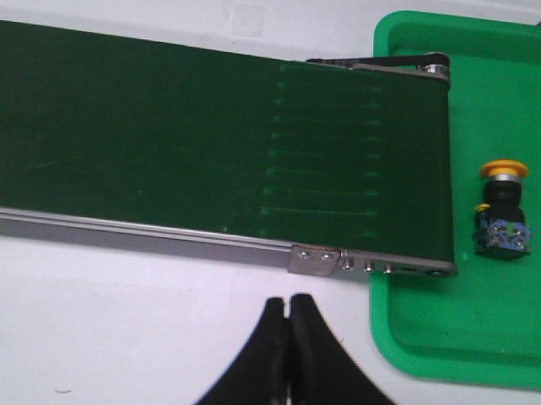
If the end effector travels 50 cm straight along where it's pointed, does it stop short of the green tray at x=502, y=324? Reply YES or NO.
NO
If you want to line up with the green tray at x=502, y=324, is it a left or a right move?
right
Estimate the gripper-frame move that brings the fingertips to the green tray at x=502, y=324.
right 16.5 cm, then down 14.1 cm, then forward 20.8 cm
